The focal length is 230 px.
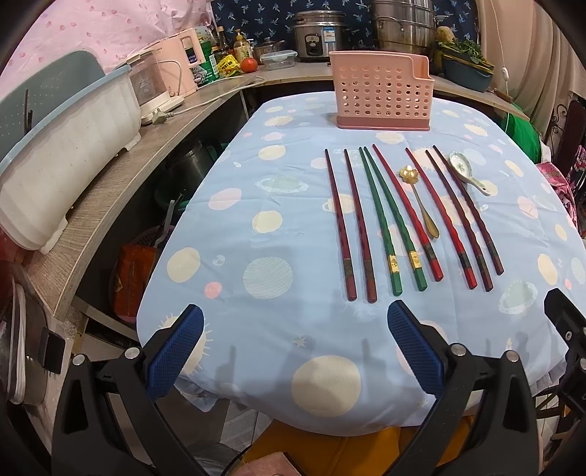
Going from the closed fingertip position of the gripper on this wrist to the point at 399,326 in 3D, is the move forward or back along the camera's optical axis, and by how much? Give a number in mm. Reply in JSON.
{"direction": "back", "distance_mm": 33}

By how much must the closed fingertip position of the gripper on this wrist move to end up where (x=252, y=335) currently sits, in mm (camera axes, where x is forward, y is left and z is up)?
(47, 35, -49)

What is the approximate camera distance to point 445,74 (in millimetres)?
559

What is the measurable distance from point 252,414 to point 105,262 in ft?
2.281

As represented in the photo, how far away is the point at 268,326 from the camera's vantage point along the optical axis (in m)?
0.180

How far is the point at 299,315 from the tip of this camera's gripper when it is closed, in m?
0.061

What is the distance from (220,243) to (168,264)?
0.073m

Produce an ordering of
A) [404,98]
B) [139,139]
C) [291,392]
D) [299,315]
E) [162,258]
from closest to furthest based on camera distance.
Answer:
[291,392] → [299,315] → [162,258] → [404,98] → [139,139]

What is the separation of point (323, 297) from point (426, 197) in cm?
17.8

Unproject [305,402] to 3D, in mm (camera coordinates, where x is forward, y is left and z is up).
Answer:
(137, -9, -125)

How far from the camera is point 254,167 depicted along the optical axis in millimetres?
331

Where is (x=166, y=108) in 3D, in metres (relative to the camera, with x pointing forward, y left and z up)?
(0.463, 0.342, 0.349)

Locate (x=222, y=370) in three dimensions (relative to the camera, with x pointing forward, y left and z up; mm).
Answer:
(160, 60, -112)

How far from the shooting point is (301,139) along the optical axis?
0.365 metres

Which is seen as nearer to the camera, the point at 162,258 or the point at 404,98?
the point at 162,258

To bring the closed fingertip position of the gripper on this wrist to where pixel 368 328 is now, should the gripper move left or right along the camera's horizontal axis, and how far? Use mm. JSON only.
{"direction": "right", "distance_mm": 60}

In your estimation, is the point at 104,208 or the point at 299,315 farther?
the point at 104,208

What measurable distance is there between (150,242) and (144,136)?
304 mm

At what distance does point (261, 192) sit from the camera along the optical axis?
289 millimetres

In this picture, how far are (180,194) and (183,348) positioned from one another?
22.13 inches

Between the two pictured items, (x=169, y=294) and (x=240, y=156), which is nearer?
(x=169, y=294)

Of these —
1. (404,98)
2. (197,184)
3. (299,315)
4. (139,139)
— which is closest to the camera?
(299,315)

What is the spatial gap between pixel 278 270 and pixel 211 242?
92mm

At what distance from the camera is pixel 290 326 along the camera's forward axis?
17.8 centimetres

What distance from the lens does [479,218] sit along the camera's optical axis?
0.665 ft

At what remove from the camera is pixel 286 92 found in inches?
25.72

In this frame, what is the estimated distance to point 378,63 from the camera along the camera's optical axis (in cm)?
26.0
